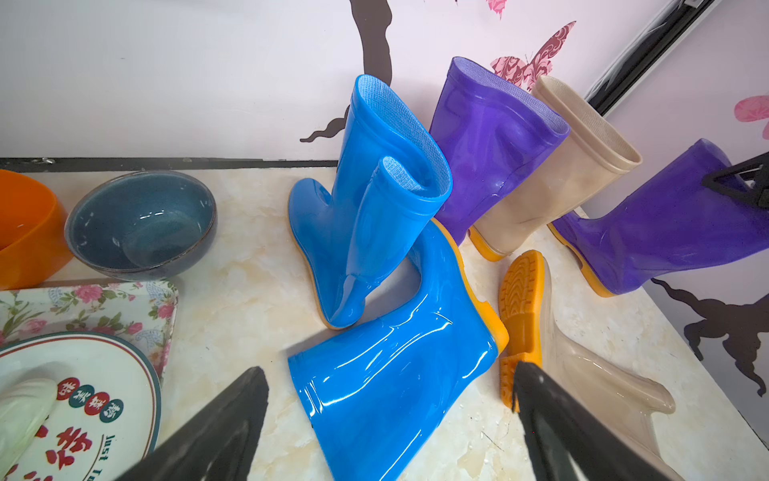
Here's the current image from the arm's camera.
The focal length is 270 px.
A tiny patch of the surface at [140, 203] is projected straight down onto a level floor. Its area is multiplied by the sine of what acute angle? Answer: 32°.
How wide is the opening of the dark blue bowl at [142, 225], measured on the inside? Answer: 13cm.
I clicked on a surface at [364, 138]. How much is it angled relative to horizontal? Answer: 89°.
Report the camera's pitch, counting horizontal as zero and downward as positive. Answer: 54°.
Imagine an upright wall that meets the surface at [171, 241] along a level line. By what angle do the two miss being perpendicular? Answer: 9°.
